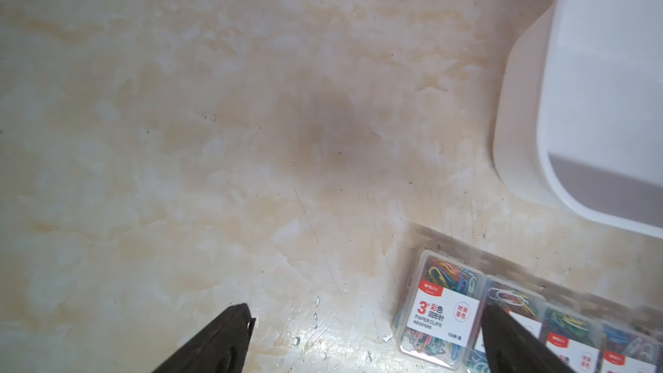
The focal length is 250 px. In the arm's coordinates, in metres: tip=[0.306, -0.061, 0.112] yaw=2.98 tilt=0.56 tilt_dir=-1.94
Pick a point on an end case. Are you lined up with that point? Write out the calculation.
End case: at (436, 310)
Spot straight below the gripper: (343, 261)
Error right in the image ≈ 0.064 m
Error up in the image ≈ -0.028 m
Image right, in the arm's axes = (cos(yaw), sin(yaw)) = (cos(2.98), sin(2.98)) = (-0.987, 0.161)
Image up, in the arm's axes = (-sin(yaw), cos(yaw)) = (-0.161, -0.987)
Move = error right * image right + error up * image up = 0.064 * (-0.987, 0.161) + (-0.028) * (-0.161, -0.987) = (-0.059, 0.038) m
New position = tip + move = (0.306, -0.061) + (-0.059, 0.038) = (0.247, -0.023) m
Length of the move = sqrt((-0.059)^2 + 0.038^2) = 0.070 m
Lined up (within 0.02 m)? 0.070 >= 0.02, so no
